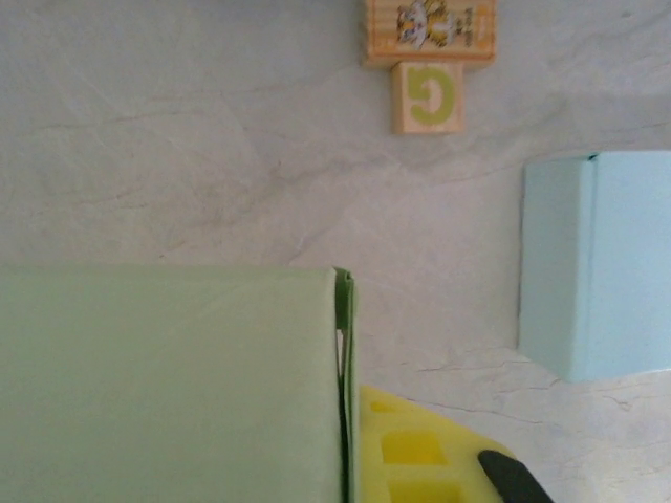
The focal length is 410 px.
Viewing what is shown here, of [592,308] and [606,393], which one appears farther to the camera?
[606,393]

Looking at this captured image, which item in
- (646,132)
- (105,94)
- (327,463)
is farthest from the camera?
(646,132)

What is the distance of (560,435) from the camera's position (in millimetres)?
238

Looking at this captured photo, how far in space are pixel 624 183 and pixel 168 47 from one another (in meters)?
0.203

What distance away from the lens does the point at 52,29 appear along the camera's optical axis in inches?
6.46

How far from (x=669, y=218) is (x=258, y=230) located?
7.25 inches

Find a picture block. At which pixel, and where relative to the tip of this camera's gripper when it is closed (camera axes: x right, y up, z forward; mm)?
[431,27], offset (42, 133, 84)

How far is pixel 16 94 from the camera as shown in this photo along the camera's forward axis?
0.165 meters

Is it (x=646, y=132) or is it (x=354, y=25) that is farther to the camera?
(x=646, y=132)

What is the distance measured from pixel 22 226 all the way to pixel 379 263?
6.20 inches

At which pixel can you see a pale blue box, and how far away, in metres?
(598, 262), 0.178 metres

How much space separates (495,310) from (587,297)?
0.048 metres

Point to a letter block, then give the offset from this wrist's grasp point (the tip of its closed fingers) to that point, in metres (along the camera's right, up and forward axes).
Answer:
(429,97), offset (0.042, 0.104, 0.089)

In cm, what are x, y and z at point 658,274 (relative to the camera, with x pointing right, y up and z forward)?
(14.8, -1.0, 18.4)

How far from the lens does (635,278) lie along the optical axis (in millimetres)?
183

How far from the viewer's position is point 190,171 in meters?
0.181

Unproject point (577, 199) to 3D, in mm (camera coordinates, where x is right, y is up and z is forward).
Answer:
(105, 23, 175)

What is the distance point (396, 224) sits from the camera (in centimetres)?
20.2

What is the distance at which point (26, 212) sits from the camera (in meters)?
0.171

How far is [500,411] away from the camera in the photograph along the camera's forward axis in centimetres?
22.8
